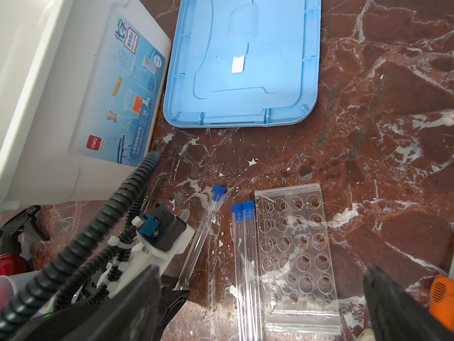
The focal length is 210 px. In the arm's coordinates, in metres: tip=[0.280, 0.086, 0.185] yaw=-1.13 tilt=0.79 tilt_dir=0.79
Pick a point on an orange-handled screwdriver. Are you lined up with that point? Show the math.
Orange-handled screwdriver: at (447, 290)
Spot straight below the gripper: (305, 237)
Error right in the picture: about 0.126 m
Error up in the picture: about -0.037 m
Picture right, in the arm's axes = (cos(yaw), sin(yaw)) = (cos(-1.13), sin(-1.13)) = (0.427, -0.904)
Picture up, in the arm's axes = (-sin(yaw), cos(yaw)) = (0.904, 0.427)
Move = error right * picture right + error up * picture up = 0.126 * (0.427, -0.904) + (-0.037) * (0.904, 0.427) = (0.020, -0.130) m
Target = tip + move = (0.280, 0.086) + (0.020, -0.130) = (0.300, -0.044) m
Distance to move = sqrt(0.020^2 + (-0.130)^2) = 0.132 m
Lined up (within 0.02 m)? 0.132 >= 0.02, so no
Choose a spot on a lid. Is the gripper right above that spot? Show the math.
Lid: at (242, 71)
Spot straight below the gripper: (305, 237)
Error right in the picture: about -0.081 m
Error up in the picture: about 0.225 m
Picture right, in the arm's axes = (cos(yaw), sin(yaw)) = (cos(-1.13), sin(-1.13)) = (0.427, -0.904)
Picture up, in the arm's axes = (-sin(yaw), cos(yaw)) = (0.904, 0.427)
Move = error right * picture right + error up * picture up = -0.081 * (0.427, -0.904) + 0.225 * (0.904, 0.427) = (0.169, 0.169) m
Target = tip + move = (0.280, 0.086) + (0.169, 0.169) = (0.449, 0.255) m
Distance to move = sqrt(0.169^2 + 0.169^2) = 0.239 m
Lined up (within 0.02 m)? 0.239 >= 0.02, so no
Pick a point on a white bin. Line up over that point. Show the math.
White bin: at (68, 49)
Spot straight below the gripper: (305, 237)
Error right in the picture: about -0.221 m
Error up in the picture: about 0.186 m
Picture right, in the arm's axes = (cos(yaw), sin(yaw)) = (cos(-1.13), sin(-1.13)) = (0.427, -0.904)
Picture up, in the arm's axes = (-sin(yaw), cos(yaw)) = (0.904, 0.427)
Move = error right * picture right + error up * picture up = -0.221 * (0.427, -0.904) + 0.186 * (0.904, 0.427) = (0.074, 0.279) m
Target = tip + move = (0.280, 0.086) + (0.074, 0.279) = (0.354, 0.365) m
Distance to move = sqrt(0.074^2 + 0.279^2) = 0.289 m
Lined up already (within 0.02 m)? 0.289 >= 0.02, so no
